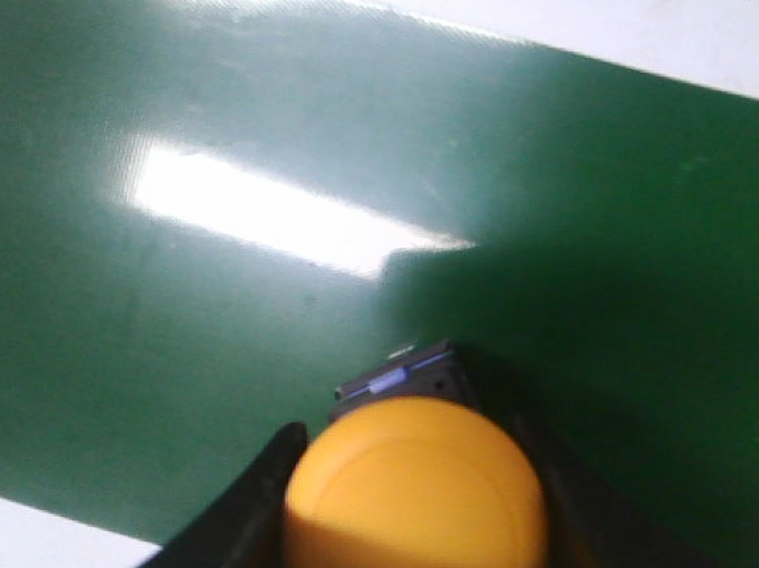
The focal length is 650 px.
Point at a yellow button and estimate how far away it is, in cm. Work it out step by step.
Location: (417, 522)
Edge pixels: (286, 510), (545, 510)
Size in the image = 545 - 286 = 259 px
Real size ≈ 3.5 cm
Depth = focal length * real size / size in the image = 650 * 3.5 / 259 = 8.8 cm
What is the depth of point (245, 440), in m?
0.163
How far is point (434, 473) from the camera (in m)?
0.085
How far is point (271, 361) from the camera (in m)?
0.162
